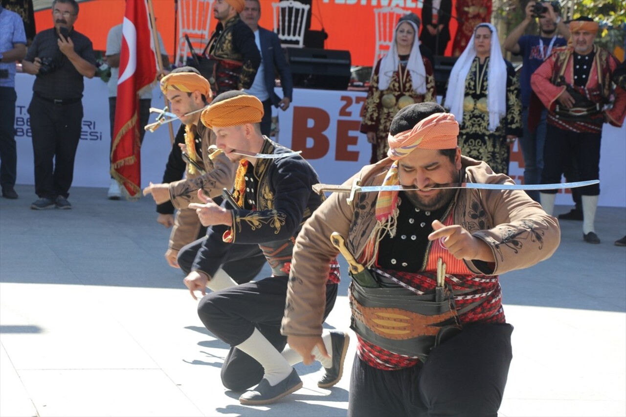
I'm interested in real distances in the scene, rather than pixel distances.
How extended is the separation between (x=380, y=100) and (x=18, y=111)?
3.94m

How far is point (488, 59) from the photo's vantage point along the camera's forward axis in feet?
28.8

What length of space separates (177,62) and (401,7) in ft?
14.3

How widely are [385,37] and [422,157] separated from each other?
37.7 ft

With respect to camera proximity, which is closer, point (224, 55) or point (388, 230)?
point (388, 230)

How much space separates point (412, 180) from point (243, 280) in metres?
2.62

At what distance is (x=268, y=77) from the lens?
368 inches

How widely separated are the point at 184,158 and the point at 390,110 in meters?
4.44

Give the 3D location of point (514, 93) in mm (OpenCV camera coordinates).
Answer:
(1911, -1089, 8930)

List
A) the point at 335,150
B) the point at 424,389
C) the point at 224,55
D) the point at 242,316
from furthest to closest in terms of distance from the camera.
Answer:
the point at 335,150 → the point at 224,55 → the point at 242,316 → the point at 424,389

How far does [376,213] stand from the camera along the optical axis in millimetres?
2885

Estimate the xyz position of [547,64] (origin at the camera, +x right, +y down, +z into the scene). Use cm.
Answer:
(216, -133, 867)

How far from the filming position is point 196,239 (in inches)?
227

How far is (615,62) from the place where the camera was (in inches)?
336

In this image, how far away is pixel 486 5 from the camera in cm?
1340

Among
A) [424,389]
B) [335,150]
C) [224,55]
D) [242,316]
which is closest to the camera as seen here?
[424,389]

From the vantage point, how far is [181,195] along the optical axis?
15.6ft

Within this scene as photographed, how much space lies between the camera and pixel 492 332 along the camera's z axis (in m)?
2.93

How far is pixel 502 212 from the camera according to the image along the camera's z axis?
282cm

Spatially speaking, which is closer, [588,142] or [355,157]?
[588,142]

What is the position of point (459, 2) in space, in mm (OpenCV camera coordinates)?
(2070, -2907, 13273)

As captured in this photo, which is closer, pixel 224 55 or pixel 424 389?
pixel 424 389

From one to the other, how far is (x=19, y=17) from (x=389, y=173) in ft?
23.2
